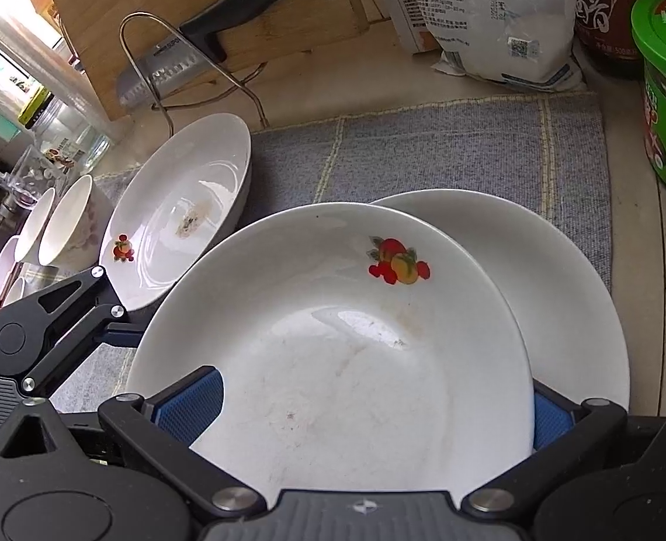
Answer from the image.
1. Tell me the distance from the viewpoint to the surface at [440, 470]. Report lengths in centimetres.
12.7
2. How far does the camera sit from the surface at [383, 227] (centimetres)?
15.8
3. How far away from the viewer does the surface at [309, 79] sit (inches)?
14.2
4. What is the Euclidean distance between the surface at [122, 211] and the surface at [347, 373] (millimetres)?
311
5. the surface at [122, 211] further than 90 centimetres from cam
Nope
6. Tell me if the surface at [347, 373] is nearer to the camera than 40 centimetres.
Yep
